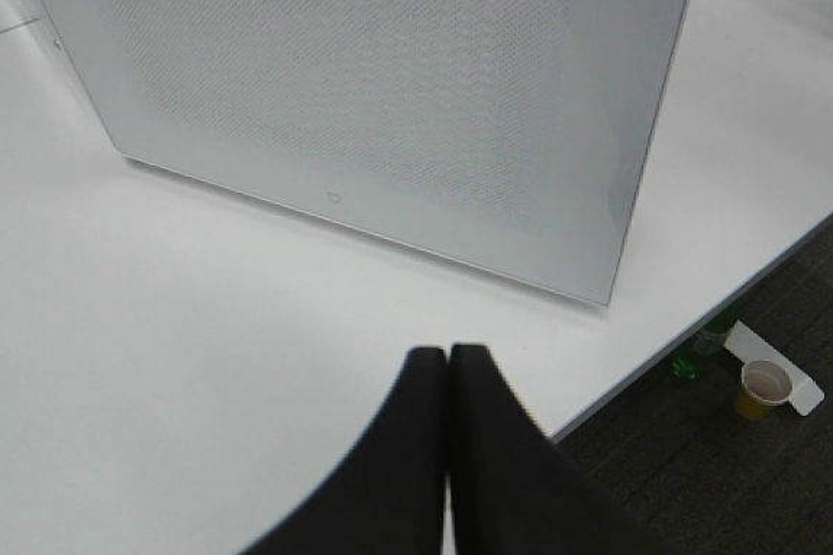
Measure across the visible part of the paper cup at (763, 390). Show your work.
Actual size ≈ 9.3 cm
Opposite edges: (757, 418), (771, 362)
Size in the image = √((771 - 757)² + (418 - 362)²) = 58 px
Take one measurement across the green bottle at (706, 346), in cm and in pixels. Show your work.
Actual size ≈ 14.4 cm
Opposite edges: (677, 376), (737, 316)
Size in the image = √((737 - 677)² + (376 - 316)²) = 85 px
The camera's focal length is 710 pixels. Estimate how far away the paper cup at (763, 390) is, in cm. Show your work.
Depth = focal length · actual size / size in the image = 710 · 9.3 / 58 = 113.8 cm
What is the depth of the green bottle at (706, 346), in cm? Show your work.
Depth = focal length · actual size / size in the image = 710 · 14.4 / 85 = 120.3 cm
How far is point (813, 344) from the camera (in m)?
1.25
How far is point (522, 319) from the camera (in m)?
0.42
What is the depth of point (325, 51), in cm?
33.7
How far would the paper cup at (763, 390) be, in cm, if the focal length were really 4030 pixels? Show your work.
Depth = focal length · actual size / size in the image = 4030 · 9.3 / 58 = 646.2 cm
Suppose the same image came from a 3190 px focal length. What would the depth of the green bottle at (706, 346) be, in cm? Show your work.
Depth = focal length · actual size / size in the image = 3190 · 14.4 / 85 = 540.4 cm
